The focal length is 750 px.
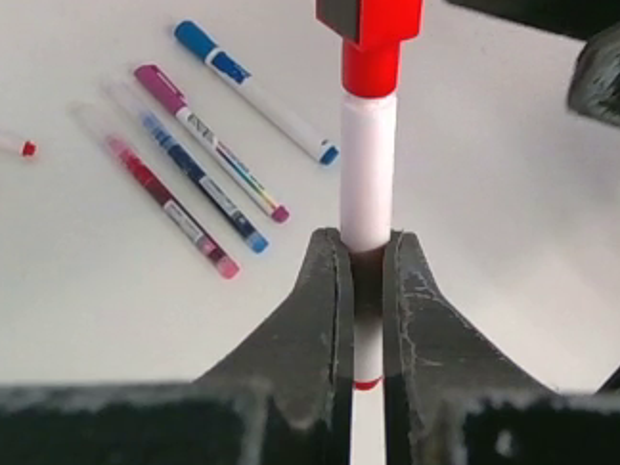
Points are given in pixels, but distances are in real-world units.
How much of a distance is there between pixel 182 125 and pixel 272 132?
60 millimetres

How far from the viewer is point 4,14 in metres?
0.492

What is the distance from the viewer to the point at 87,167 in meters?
0.456

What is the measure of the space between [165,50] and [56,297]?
0.632 feet

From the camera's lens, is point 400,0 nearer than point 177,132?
Yes

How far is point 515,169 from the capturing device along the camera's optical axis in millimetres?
556

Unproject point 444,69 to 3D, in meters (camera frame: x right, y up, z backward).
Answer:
(0.109, 0.131, -0.586)

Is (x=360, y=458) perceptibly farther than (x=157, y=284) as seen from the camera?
No

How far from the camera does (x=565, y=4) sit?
0.520 feet

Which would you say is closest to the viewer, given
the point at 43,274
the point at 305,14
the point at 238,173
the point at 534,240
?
the point at 43,274

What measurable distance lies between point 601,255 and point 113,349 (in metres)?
0.346

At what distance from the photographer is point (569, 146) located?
58.5 cm

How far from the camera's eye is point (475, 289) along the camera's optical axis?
492 mm

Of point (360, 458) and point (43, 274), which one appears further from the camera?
point (43, 274)

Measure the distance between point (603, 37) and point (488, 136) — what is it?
1.517 feet

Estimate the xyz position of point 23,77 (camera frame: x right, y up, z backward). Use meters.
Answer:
(-0.178, 0.097, -0.473)

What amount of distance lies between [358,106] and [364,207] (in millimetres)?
19

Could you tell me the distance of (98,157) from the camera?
461 mm

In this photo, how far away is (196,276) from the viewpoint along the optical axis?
17.38 inches

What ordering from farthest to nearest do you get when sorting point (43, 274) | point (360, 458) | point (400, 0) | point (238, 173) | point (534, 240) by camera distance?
1. point (534, 240)
2. point (238, 173)
3. point (43, 274)
4. point (400, 0)
5. point (360, 458)

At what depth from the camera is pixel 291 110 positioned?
1.674 ft

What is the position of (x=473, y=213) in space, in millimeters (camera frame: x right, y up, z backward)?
(117, 14, -523)

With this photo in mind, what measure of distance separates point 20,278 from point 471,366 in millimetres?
371
